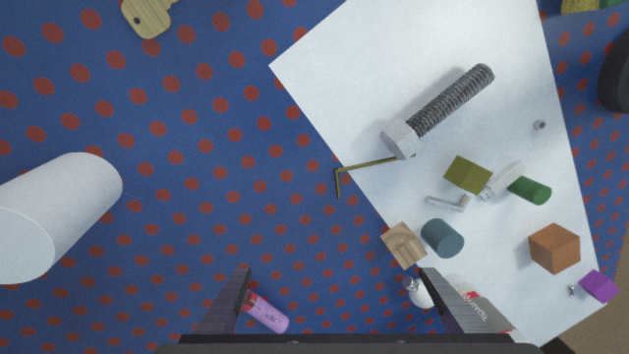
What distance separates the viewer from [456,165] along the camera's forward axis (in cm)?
26.1

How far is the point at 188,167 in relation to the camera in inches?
8.62

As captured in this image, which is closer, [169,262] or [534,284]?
[169,262]

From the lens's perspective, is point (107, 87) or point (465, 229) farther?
point (465, 229)

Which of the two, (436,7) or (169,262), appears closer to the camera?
(436,7)

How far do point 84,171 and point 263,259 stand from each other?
0.161 metres

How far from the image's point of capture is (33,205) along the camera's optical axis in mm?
139

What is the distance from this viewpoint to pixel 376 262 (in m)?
0.301

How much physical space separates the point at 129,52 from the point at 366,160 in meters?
0.197

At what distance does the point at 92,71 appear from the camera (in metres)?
0.181

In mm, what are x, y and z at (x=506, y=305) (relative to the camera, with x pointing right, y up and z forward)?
(273, -182, 382)

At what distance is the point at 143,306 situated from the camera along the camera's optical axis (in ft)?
0.862

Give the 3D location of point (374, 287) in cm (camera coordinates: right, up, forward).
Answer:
(7.1, -13.0, 31.6)

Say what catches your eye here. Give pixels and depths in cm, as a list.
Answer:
- cylinder (52, 211): 14.5 cm
- bolt (434, 112): 21.8 cm
- battery (264, 312): 27.5 cm
- block (404, 245): 26.0 cm
- hex key (357, 167): 24.5 cm

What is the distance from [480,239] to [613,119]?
18.6 centimetres

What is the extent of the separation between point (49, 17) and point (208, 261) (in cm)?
21.0

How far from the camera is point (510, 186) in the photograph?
28.9 cm

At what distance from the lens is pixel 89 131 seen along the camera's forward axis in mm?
195
